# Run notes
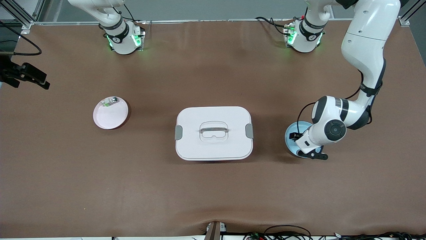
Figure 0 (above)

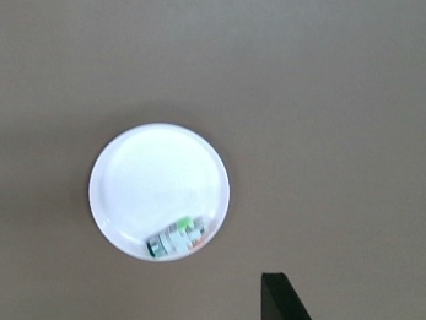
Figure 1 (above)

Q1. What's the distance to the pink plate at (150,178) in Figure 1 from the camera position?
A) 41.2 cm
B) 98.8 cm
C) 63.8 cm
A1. C

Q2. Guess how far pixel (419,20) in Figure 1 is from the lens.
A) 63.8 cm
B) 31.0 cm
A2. A

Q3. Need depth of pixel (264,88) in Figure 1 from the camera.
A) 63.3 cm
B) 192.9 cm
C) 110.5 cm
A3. A

